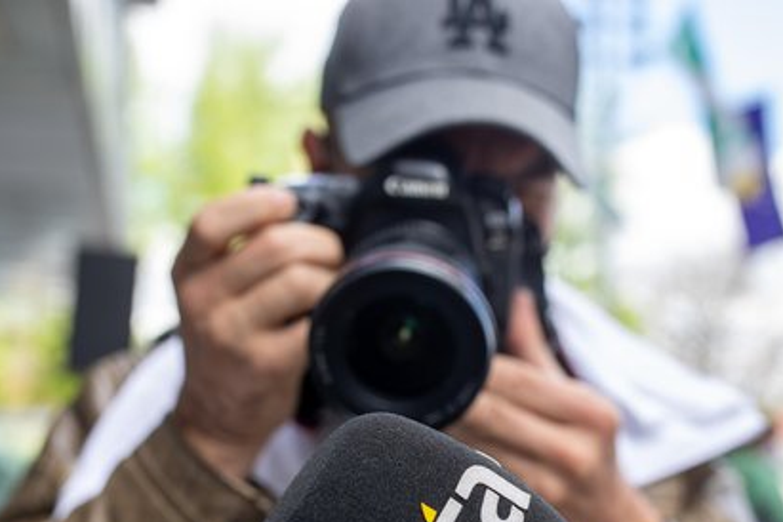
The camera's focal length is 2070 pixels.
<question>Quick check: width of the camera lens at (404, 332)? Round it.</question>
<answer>approximately 9 centimeters</answer>
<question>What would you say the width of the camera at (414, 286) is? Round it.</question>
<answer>approximately 13 centimeters</answer>
